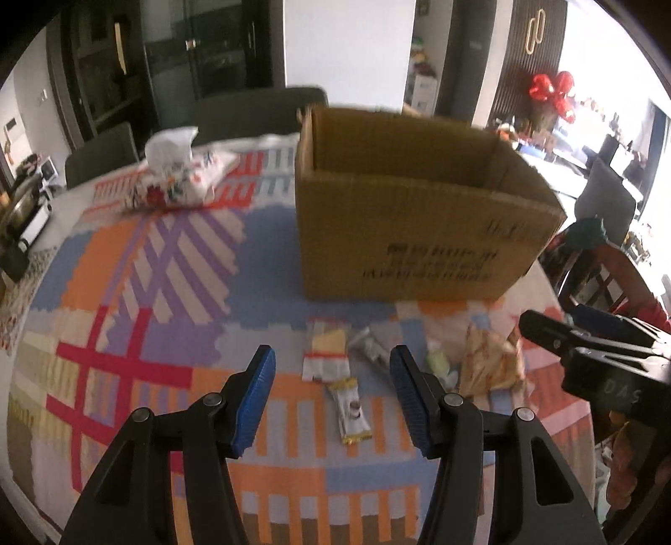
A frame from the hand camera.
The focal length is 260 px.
Prompt: Not the pixel distance, the real one: how far is the point at column 443, row 99 from the snack bar at column 350, row 413?
Response: approximately 359.4 cm

Prompt: checking depth order, the snack bar at column 350, row 413 or the point at column 376, row 123 nearer the camera?
Response: the snack bar at column 350, row 413

Prompt: Tell me the distance from the viewpoint to the point at column 161, row 381.
Response: approximately 20.5 cm

Prompt: Distance of the point at column 413, row 428 from the lens?
Response: approximately 7.8 cm

